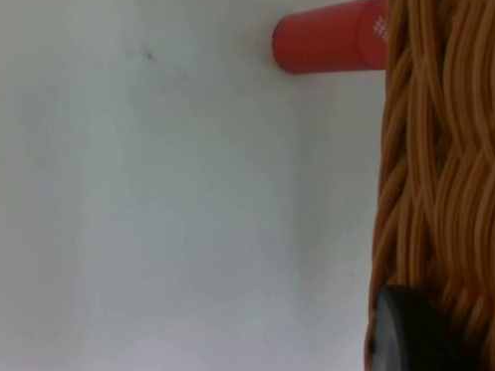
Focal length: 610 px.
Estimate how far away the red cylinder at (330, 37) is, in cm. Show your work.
Real size ≈ 2.7 cm
Endpoints: (329, 7), (332, 71)
Apparent size = √((332 - 329)² + (71 - 7)²) = 64 px
Distance from the camera = focal length × real size / apparent size = 610 × 2.7 / 64 = 25.7 cm
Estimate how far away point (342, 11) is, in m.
0.249
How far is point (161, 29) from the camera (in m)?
0.262
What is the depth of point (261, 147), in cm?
28.8
